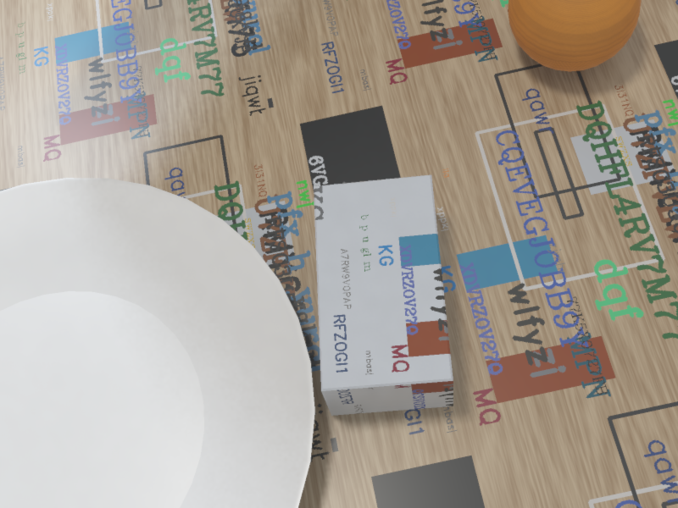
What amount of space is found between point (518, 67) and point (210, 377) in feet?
0.768

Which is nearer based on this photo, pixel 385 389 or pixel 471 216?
pixel 385 389

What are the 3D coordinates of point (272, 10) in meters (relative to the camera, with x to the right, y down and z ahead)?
(-0.039, -0.142, 0.542)

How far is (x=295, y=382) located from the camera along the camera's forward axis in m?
0.416

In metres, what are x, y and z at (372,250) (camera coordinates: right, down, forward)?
(0.015, -0.002, 0.423)

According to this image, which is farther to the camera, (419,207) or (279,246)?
(279,246)

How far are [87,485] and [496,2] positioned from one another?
337mm

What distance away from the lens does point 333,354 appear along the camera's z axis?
1.322 ft

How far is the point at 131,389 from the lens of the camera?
443 millimetres

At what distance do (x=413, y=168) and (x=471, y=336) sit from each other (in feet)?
0.322

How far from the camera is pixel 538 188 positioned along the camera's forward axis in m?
0.471

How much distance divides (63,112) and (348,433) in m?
0.250

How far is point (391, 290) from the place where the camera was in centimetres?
41.3

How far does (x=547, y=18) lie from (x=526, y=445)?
20.7 centimetres

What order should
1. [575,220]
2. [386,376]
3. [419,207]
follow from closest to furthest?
[386,376]
[419,207]
[575,220]

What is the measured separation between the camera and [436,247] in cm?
42.0

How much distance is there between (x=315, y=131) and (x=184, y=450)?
7.19 inches

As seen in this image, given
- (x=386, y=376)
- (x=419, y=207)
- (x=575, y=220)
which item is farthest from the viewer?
(x=575, y=220)

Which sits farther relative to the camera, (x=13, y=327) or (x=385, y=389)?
(x=13, y=327)

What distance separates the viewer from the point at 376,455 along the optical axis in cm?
42.0

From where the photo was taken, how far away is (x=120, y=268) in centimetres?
46.8

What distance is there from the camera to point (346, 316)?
0.410 m

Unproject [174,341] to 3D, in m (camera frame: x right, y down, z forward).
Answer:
(-0.080, 0.043, 0.451)
